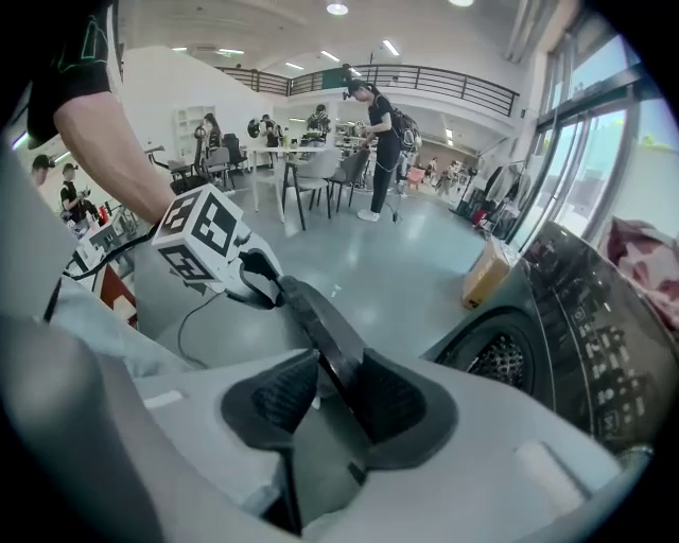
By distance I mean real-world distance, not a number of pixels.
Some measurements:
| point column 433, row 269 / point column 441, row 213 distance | 2.21 m |
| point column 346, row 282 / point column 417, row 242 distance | 1.13 m |
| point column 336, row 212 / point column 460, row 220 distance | 2.74 m |
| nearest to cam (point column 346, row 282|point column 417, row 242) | Point column 346, row 282 |
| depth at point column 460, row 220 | 2.84 m |
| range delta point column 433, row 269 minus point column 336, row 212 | -0.64 m |
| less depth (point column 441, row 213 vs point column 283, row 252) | Point column 283, row 252 |
